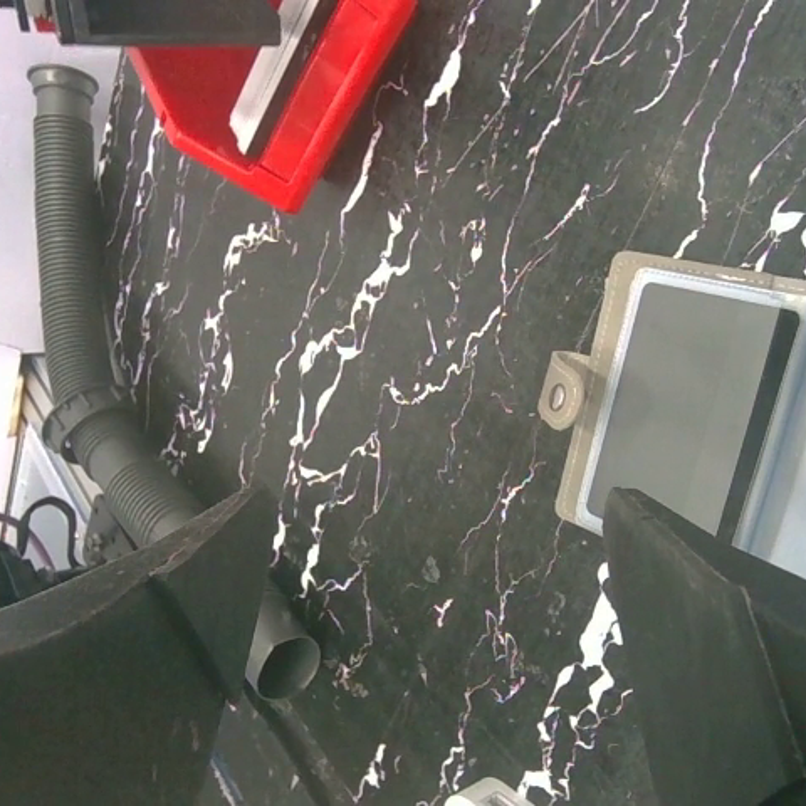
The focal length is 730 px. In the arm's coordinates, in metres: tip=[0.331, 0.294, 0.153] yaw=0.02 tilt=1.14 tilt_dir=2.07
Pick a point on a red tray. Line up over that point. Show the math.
Red tray: at (195, 76)
Where the gripper would land: (700, 485)
Error right in the picture ≈ -0.237 m
Error up in the picture ≈ 0.207 m
Picture right, in the arm's axes = (cos(yaw), sin(yaw)) = (cos(0.02), sin(0.02)) = (1.000, 0.020)
Picture up, in the arm's axes = (-sin(yaw), cos(yaw)) = (-0.020, 1.000)
Move = error right * picture right + error up * picture up = -0.237 * (1.000, 0.020) + 0.207 * (-0.020, 1.000) = (-0.241, 0.202) m
Goal = tip + move = (0.331, 0.294) + (-0.241, 0.202) = (0.090, 0.496) m
Length of the move = sqrt((-0.241)^2 + 0.202^2) = 0.314 m
Already lined up (within 0.02 m)? 0.314 >= 0.02, so no
